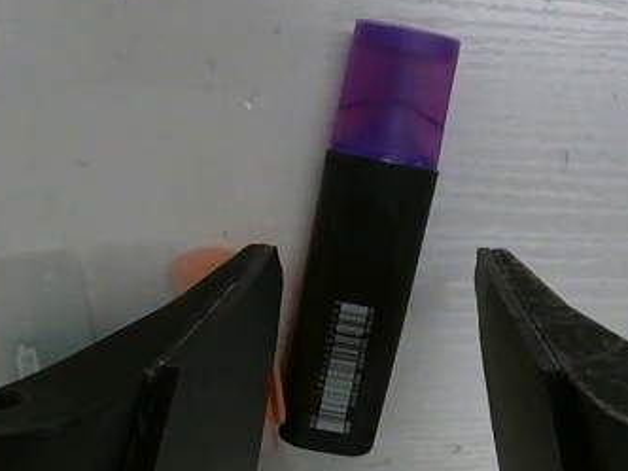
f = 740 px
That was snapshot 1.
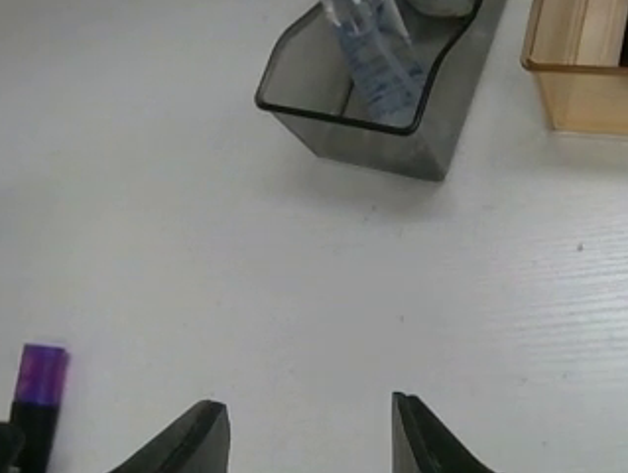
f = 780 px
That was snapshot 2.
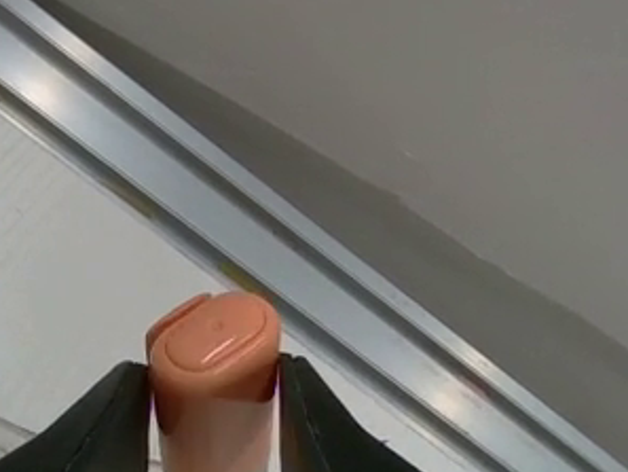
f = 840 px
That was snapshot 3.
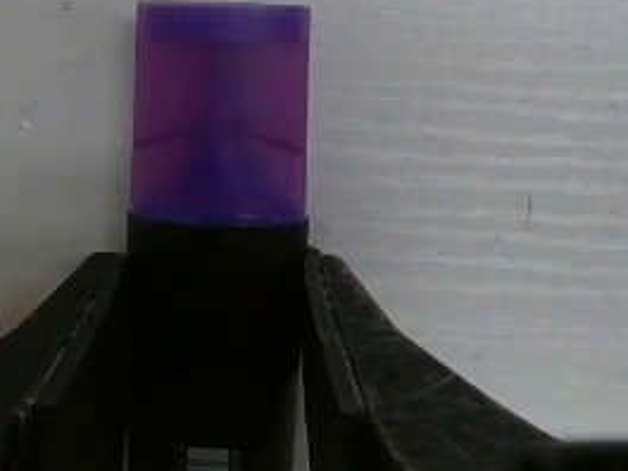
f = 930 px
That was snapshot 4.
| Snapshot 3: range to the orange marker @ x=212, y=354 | 13.3 cm |
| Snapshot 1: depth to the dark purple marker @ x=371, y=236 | 17.6 cm |
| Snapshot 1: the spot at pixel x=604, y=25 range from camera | 18.3 cm |
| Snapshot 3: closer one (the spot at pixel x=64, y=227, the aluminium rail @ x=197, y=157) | The spot at pixel x=64, y=227 |
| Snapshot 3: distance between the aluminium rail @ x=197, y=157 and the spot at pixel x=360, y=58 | 7.6 cm |
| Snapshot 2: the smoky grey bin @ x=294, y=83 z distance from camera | 37.0 cm |
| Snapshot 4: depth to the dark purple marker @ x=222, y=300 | 13.8 cm |
